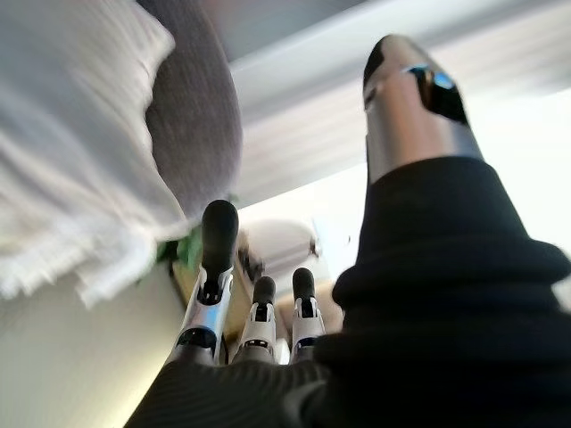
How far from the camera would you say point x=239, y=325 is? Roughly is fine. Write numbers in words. one hundred fifty-six centimetres
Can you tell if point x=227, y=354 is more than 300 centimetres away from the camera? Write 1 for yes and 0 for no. 0
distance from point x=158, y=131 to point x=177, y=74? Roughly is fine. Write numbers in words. fourteen centimetres
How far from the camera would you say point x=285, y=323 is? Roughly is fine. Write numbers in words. one hundred ninety centimetres
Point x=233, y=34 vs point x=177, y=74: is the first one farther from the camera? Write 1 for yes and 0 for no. 1
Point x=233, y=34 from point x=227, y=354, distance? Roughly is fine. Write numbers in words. one hundred fifty-two centimetres
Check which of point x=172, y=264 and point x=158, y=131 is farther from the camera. point x=172, y=264
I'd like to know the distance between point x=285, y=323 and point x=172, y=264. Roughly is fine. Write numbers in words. eighty-six centimetres
